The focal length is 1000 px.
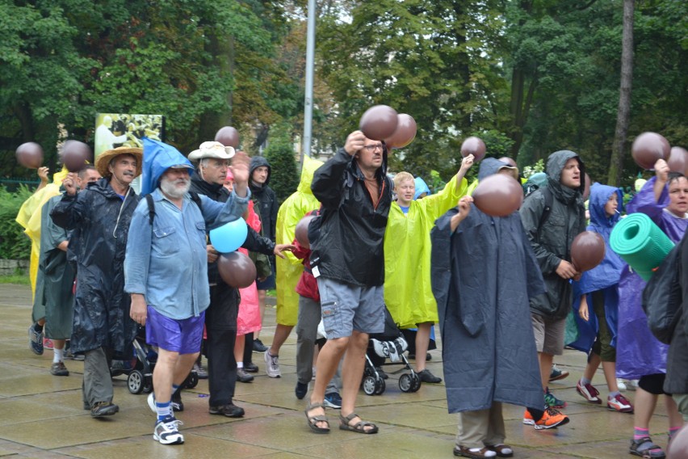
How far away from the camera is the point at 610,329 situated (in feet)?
26.4

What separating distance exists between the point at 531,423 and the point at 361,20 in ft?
98.2

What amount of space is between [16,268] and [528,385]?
1797 cm

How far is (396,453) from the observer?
6.14m

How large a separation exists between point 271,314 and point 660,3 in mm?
20638

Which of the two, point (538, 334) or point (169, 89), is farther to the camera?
point (169, 89)

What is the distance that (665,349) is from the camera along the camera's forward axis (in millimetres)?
6312

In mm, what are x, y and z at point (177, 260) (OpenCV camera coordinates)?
(-1075, 200, 6426)

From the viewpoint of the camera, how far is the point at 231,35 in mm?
28047

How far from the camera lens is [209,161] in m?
7.39

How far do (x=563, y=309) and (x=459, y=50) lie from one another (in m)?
29.1

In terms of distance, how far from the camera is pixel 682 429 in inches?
127

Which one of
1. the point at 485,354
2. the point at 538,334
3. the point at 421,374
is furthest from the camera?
the point at 421,374

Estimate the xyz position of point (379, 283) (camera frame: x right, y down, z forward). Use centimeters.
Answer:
(25, 37, 684)

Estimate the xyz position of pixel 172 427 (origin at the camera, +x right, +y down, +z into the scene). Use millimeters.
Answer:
(-1094, 1264, 6352)

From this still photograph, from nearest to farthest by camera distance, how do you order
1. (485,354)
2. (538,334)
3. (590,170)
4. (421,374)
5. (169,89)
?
(485,354) < (538,334) < (421,374) < (169,89) < (590,170)

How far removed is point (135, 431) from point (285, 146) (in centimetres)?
1229

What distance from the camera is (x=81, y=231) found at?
732 cm

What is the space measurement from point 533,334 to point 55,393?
407 centimetres

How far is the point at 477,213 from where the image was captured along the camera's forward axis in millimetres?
6254

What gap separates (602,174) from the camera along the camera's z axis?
3506cm

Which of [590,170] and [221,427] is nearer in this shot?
[221,427]

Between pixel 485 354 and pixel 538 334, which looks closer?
pixel 485 354
